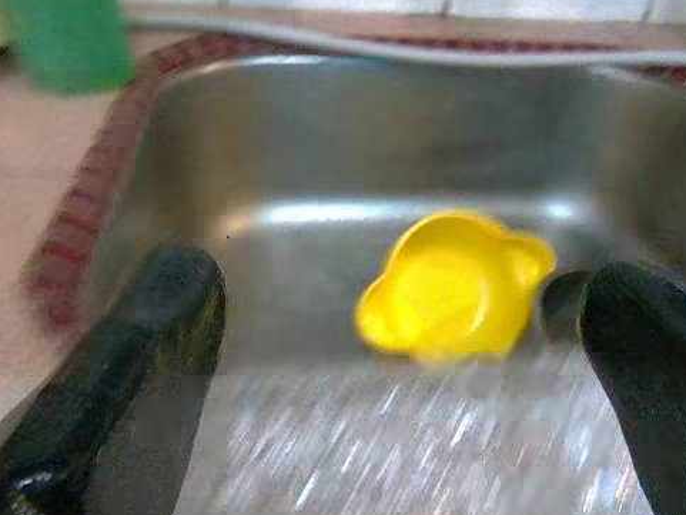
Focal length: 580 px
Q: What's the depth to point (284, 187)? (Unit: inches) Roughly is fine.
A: 19
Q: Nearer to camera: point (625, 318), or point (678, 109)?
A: point (625, 318)
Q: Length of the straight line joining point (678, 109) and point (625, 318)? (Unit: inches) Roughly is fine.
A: 16
